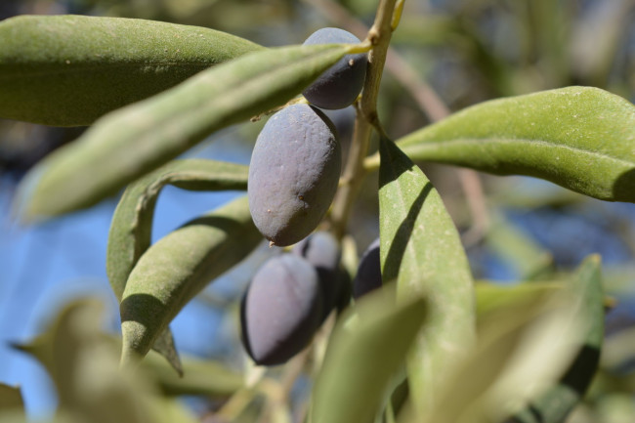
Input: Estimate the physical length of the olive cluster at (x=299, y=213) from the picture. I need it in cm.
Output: The span of the olive cluster at (x=299, y=213) along its longest direction is 5.3 centimeters.
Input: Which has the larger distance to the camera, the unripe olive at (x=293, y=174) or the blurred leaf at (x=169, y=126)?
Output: Of the unripe olive at (x=293, y=174) and the blurred leaf at (x=169, y=126), the one farther from the camera is the unripe olive.
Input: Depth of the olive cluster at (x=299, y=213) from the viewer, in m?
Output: In camera coordinates, the olive cluster at (x=299, y=213) has a depth of 0.151 meters.
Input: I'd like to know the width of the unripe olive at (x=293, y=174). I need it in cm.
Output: In reality, the unripe olive at (x=293, y=174) is 1.4 centimeters wide.
